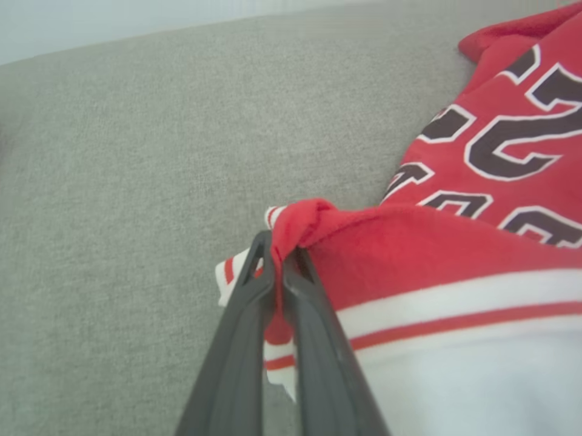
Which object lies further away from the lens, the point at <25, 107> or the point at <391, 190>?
The point at <25, 107>
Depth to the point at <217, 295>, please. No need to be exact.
143 mm
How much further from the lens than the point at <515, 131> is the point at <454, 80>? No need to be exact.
50 mm
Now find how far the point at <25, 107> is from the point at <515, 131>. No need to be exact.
353 mm
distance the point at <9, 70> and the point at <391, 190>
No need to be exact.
377 mm
